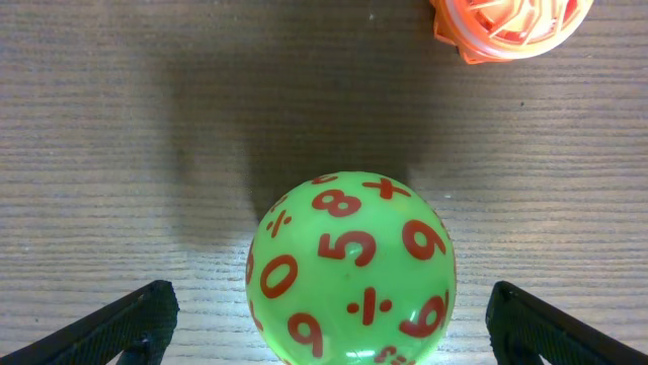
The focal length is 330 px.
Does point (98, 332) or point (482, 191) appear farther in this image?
point (482, 191)

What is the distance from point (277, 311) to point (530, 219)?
11.9 cm

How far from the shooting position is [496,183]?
0.140 m

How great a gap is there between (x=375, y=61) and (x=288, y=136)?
0.045 m

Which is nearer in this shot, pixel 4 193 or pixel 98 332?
pixel 98 332

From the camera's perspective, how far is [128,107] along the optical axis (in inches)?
5.02

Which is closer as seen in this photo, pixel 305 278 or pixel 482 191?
pixel 305 278

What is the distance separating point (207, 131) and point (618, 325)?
0.681ft

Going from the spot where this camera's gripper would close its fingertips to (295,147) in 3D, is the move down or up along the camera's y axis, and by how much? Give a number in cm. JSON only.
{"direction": "up", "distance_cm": 4.8}

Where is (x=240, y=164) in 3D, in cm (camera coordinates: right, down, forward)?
(-3.5, -0.8, 13.4)

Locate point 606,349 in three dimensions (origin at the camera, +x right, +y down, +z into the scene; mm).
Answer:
(52, 31, 61)

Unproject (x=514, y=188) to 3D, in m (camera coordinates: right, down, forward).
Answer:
(0.081, 0.002, 0.141)

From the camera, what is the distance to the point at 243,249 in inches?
5.51

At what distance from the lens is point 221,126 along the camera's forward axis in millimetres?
130

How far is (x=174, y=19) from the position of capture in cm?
12.3

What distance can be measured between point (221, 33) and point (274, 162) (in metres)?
0.053

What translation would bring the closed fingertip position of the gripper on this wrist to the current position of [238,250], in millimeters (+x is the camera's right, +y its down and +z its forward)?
(-37, -5, 45)

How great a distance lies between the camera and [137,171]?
0.132m

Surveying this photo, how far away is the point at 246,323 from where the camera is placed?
0.146 metres

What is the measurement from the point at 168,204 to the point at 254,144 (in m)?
0.044

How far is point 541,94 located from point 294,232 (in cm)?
11.8

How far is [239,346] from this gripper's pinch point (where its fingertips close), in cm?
7.7

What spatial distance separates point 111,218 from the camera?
135 mm

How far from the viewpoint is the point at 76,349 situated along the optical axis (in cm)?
6.2

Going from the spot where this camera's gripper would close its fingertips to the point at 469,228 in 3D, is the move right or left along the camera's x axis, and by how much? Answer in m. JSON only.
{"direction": "right", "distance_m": 0.063}
